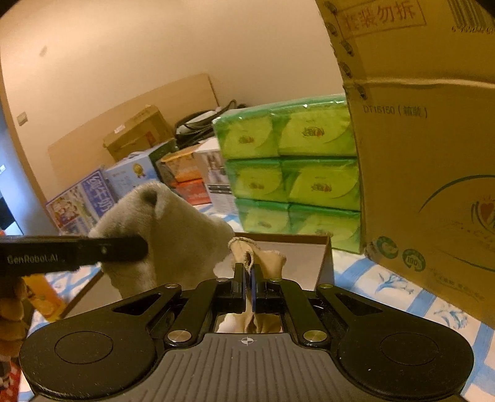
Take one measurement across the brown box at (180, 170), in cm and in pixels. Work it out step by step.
Actual span ~ 9.5 cm
Edge pixels: (177, 151), (183, 182)
Span in the image = sqrt((183 - 177)**2 + (182 - 151)**2) = 32 px
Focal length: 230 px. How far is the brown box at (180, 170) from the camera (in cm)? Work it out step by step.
Distance from the camera = focal length * actual span / span in the image = 230 * 9.5 / 32 = 68.3 cm
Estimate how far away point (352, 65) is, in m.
0.193
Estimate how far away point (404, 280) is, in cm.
27.1
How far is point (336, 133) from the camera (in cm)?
28.6
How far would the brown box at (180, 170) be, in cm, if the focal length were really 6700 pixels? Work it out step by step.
Distance from the camera = focal length * actual span / span in the image = 6700 * 9.5 / 32 = 1989.1 cm
